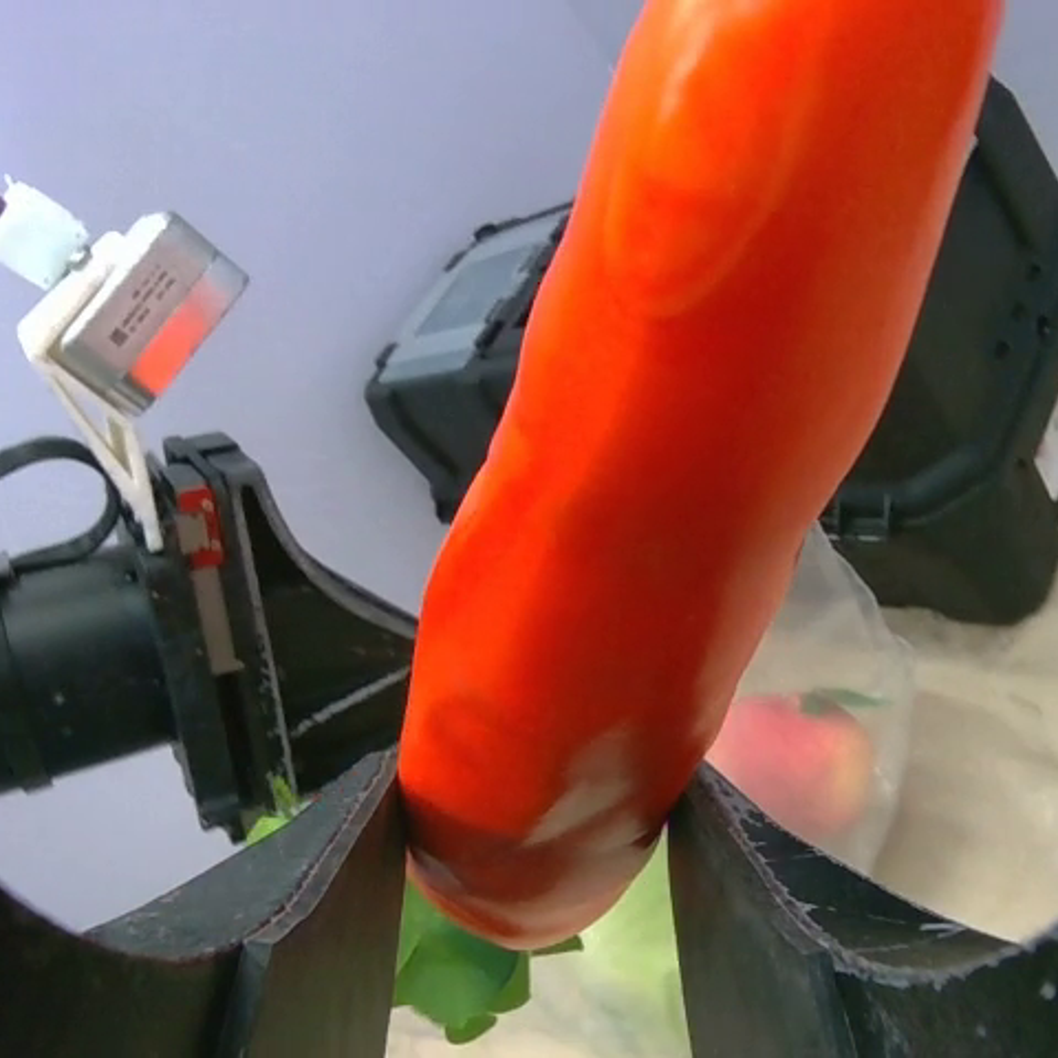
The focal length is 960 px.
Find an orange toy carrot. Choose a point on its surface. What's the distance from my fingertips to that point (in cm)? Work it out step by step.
Where the fingertips would meet: pixel (539, 776), depth: about 14.6 cm
Orange toy carrot: pixel (735, 281), depth: about 6.4 cm
Ahead = object depth - fingertip depth = 6.4 - 14.6 = -8.2 cm
Right of the fingertips: about 1.4 cm
Down from the fingertips: about -5.3 cm
Straight-line distance = sqrt(ahead^2 + right^2 + down^2) = sqrt((-8.2)^2 + 1.4^2 + (-5.3)^2) = 9.9 cm
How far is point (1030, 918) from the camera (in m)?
0.385
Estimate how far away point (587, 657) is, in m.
0.089
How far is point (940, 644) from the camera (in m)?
0.490
